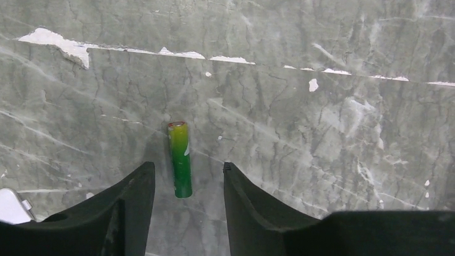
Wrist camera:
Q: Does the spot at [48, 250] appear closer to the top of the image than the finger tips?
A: No.
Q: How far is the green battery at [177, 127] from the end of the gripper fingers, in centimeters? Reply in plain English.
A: The straight-line distance between the gripper tips and the green battery at [177, 127] is 2.5 centimeters.
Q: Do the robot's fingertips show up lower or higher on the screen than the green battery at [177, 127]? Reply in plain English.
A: The robot's fingertips are lower in the camera image.
